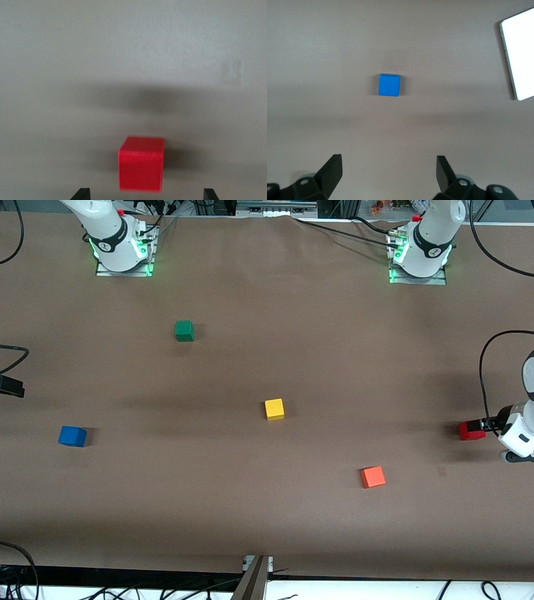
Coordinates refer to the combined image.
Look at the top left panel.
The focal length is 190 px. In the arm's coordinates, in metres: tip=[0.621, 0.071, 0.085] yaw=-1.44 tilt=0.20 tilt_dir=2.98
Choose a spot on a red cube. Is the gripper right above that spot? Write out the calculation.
Red cube: pixel (141, 164)
Where the gripper would land: (152, 165)
Error right in the picture ≈ -0.012 m
Error up in the picture ≈ 0.001 m
Picture right, in the arm's axes = (cos(yaw), sin(yaw)) = (cos(-1.44), sin(-1.44)) = (0.130, -0.991)
Picture up, in the arm's axes = (-sin(yaw), cos(yaw)) = (0.991, 0.130)
Move = error right × picture right + error up × picture up = -0.012 × (0.130, -0.991) + 0.001 × (0.991, 0.130) = (-0.001, 0.012) m
New position = tip + move = (0.621, 0.071) + (-0.001, 0.012) = (0.620, 0.083) m
Length of the move = √((-0.001)² + 0.012²) = 0.012 m
Lined up (within 0.02 m)? 0.012 < 0.02, so yes
